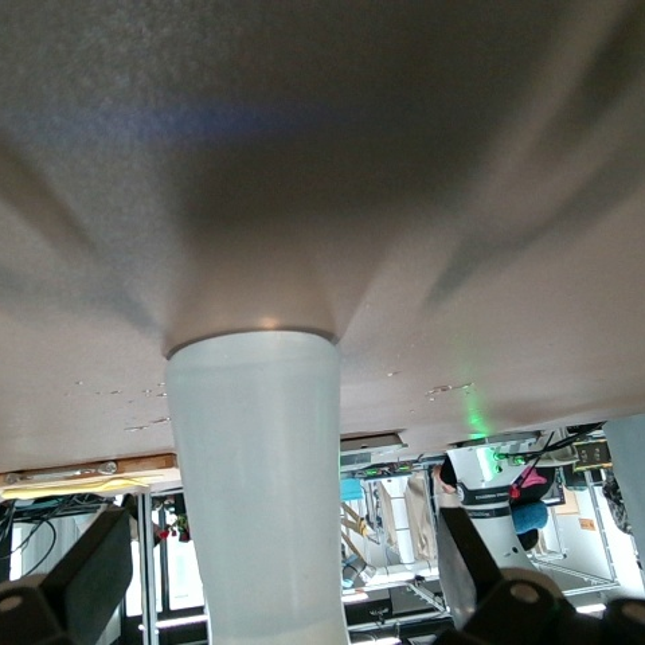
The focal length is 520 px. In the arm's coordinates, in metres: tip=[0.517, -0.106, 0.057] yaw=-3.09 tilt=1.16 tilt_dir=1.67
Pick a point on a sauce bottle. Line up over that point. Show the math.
Sauce bottle: pixel (257, 470)
Where the gripper would land: (268, 323)
Error right in the picture ≈ -0.010 m
Error up in the picture ≈ -0.013 m
Picture right, in the arm's axes = (cos(yaw), sin(yaw)) = (cos(-3.09), sin(-3.09)) = (-0.999, -0.052)
Picture up, in the arm's axes = (-sin(yaw), cos(yaw)) = (0.052, -0.999)
Move = error right × picture right + error up × picture up = -0.010 × (-0.999, -0.052) + (-0.013) × (0.052, -0.999) = (0.009, 0.014) m
Target = tip + move = (0.517, -0.106) + (0.009, 0.014) = (0.526, -0.092) m
Length of the move = √(0.009² + 0.014²) = 0.017 m
Lined up before moving (within 0.02 m)? 0.017 < 0.02, so yes
